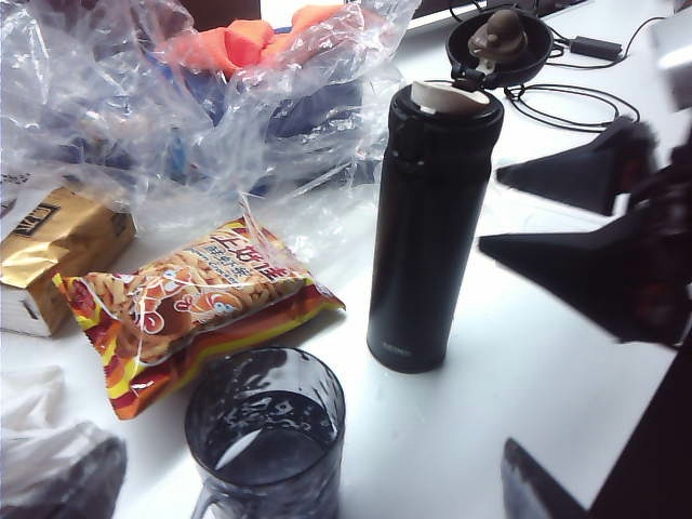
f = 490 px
### Need depth of the surface at (42,214) from the camera. Answer in centimeters.
About 40.4 cm

### Do you think the surface at (493,53) or the surface at (320,234) is closer to the camera?
The surface at (493,53)

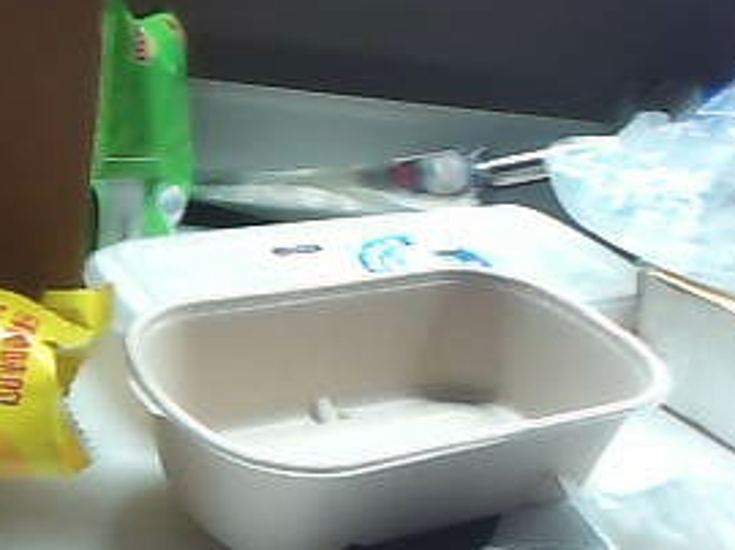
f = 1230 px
### Need depth of the surface at (532,170) from the camera. Answer in centimeters.
About 67.3 cm

### Do you think the surface at (251,518) or the surface at (23,213) is closer to the camera?
The surface at (251,518)

